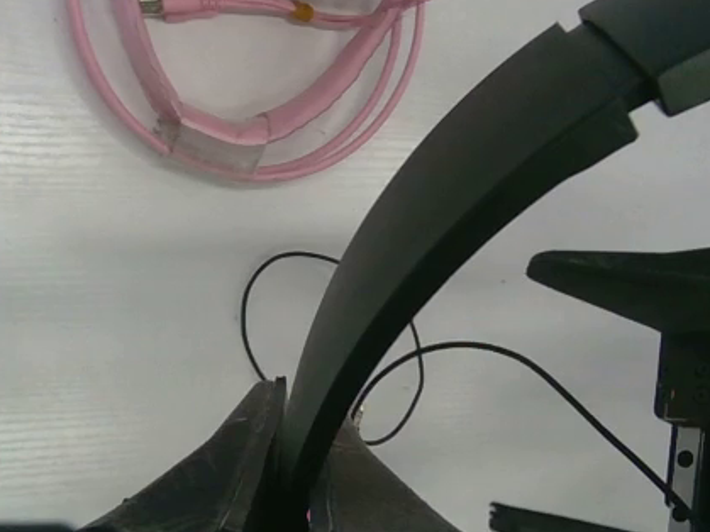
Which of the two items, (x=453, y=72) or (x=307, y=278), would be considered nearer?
(x=307, y=278)

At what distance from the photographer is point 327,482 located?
0.09 metres

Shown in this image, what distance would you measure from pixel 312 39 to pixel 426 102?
8.2 centimetres

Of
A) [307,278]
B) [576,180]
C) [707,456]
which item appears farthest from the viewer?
[576,180]

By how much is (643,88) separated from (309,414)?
0.170ft

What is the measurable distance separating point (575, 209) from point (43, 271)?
35.3 cm

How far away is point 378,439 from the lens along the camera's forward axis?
18.22 inches

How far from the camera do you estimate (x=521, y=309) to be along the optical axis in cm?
50.9

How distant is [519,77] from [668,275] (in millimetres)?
184

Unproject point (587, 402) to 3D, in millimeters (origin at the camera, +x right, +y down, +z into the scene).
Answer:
(172, 102, 547)

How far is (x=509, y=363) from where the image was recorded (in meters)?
0.51

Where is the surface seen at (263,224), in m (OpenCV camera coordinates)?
(-0.052, -0.023, 0.416)

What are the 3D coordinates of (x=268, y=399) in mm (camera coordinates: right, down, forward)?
(-15, 24, 129)

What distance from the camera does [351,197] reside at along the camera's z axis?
44.1 cm

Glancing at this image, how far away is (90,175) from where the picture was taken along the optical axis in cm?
37.1

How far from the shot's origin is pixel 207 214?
1.315ft

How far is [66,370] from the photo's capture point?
0.37 metres

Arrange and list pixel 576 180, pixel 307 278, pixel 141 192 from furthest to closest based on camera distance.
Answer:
pixel 576 180 → pixel 307 278 → pixel 141 192

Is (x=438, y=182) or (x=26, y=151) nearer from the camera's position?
(x=438, y=182)

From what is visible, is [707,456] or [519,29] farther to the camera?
[519,29]

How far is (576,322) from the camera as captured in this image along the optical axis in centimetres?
53.5

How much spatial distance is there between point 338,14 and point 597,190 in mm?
231
